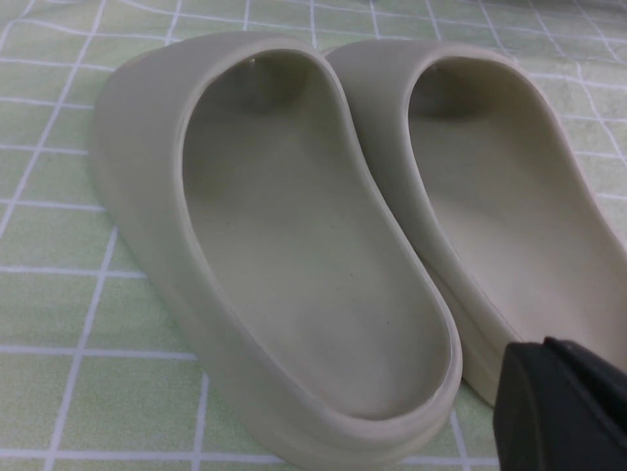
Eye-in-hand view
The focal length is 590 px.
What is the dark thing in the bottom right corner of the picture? It looks like a black ridged finger of the gripper.
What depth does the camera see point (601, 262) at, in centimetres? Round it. 26
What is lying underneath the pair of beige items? They are resting on a green surface with a grid of pale lines.
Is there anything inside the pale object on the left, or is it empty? It is empty.
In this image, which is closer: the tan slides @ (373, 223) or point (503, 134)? tan slides @ (373, 223)
